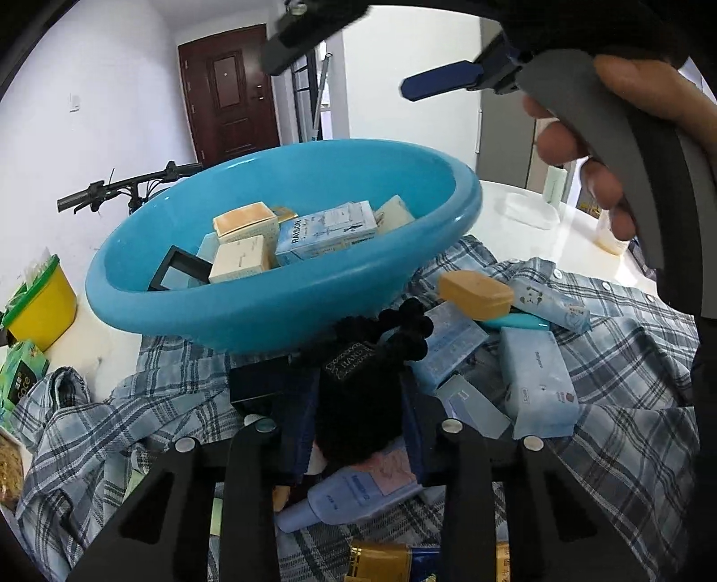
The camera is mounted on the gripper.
[request] Find the blue plastic basin and give the pixel.
[reply] (287, 309)
[request] dark box visible? Reply YES or NO.
[reply] YES
[request] need distance the point at (494, 96) to the point at (240, 462)
Answer in a sentence.
[reply] My estimate is 1.965 m.
[request] Does the orange soap box near (475, 291) or the point at (273, 153) sit farther from the camera? Answer in a sentence.
[reply] It would be the point at (273, 153).
